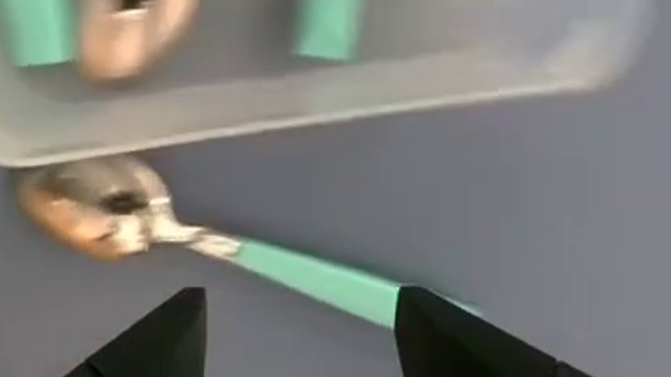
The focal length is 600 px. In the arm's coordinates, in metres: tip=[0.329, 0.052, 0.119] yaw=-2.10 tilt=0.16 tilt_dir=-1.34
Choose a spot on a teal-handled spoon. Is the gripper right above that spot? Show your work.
Teal-handled spoon: pixel (208, 245)
Where the gripper would land: (250, 191)
Error right in the image ≈ -0.016 m
Error up in the image ≈ -0.020 m
Image right, in the arm's axes = (cos(yaw), sin(yaw)) = (cos(-2.10), sin(-2.10)) = (-0.505, -0.863)
Image up, in the arm's axes = (-sin(yaw), cos(yaw)) = (0.863, -0.505)
Move = error right × image right + error up × image up = -0.016 × (-0.505, -0.863) + (-0.020) × (0.863, -0.505) = (-0.009, 0.024) m
Goal = tip + move = (0.329, 0.052) + (-0.009, 0.024) = (0.320, 0.076) m
Distance to move = √((-0.009)² + 0.024²) = 0.026 m
Lined up (within 0.02 m)? 0.026 ≥ 0.02, so no
